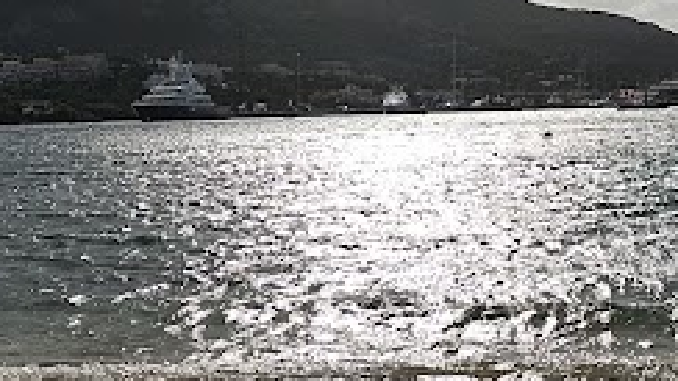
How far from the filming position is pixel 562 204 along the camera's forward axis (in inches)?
1722

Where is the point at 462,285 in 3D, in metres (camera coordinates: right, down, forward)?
(2.30, 1.78, 22.90)

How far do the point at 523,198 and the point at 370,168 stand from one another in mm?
29050

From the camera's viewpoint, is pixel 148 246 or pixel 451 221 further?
pixel 451 221

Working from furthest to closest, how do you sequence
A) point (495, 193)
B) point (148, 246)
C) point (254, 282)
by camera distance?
point (495, 193)
point (148, 246)
point (254, 282)

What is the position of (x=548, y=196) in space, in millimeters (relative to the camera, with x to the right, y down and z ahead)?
(8214, 229, 48386)

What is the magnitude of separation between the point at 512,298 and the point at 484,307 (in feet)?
4.21

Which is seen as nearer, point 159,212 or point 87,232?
point 87,232

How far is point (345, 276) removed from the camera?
24433 mm

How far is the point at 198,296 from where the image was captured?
21.8 metres

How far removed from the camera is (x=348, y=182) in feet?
204

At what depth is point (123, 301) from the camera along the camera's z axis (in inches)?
830

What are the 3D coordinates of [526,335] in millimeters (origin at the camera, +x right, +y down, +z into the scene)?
(2668, 2072, 17534)

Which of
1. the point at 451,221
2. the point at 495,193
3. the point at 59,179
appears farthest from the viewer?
the point at 59,179

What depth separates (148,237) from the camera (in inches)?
1319

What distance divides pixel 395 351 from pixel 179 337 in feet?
11.0

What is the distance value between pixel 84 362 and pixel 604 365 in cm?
659

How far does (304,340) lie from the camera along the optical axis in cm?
1703

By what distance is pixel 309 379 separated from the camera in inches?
557

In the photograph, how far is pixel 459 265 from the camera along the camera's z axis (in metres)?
26.2

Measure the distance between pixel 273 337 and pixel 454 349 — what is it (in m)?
2.67

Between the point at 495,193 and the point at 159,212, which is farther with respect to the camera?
the point at 495,193

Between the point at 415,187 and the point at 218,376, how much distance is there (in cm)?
4301
